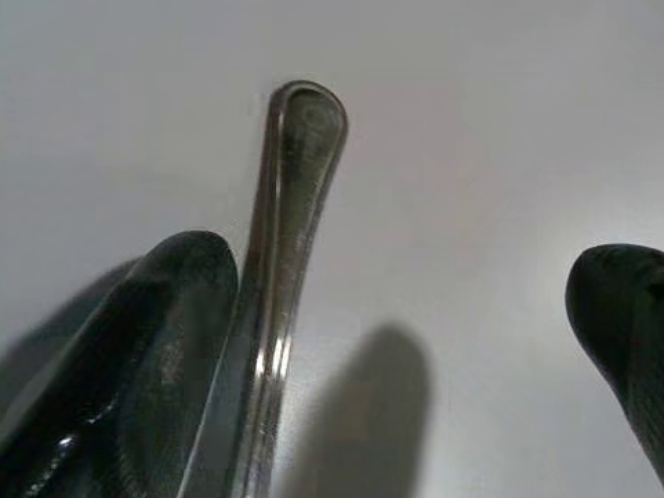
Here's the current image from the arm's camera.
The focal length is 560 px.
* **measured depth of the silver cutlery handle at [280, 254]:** 0.113 m
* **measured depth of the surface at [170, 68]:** 0.126 m
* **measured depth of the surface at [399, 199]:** 0.138 m
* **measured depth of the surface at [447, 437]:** 0.114 m
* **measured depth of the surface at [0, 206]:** 0.098 m
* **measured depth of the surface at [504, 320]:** 0.135 m
